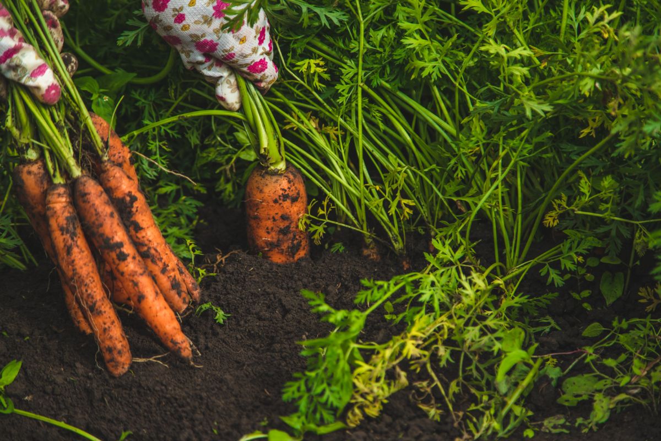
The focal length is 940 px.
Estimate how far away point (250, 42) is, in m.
0.813
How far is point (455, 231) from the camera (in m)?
0.820
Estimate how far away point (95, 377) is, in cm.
77.0
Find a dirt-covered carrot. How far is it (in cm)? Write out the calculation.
Pixel: (85, 278)
Edge pixels: (50, 186), (123, 373)
Apparent size = √((123 − 50)² + (373 − 186)²) = 201 px
Actual size ≈ 16.5 cm
Depth = focal length × actual size / apparent size = 940 × 16.5 / 201 = 77.2 cm
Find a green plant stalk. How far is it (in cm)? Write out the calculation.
Pixel: (555, 189)
Edge pixels: (514, 264), (611, 133)
Apparent size = √((611 − 514)² + (264 − 133)²) = 163 px
Actual size ≈ 13.3 cm
Depth = focal length × actual size / apparent size = 940 × 13.3 / 163 = 76.7 cm
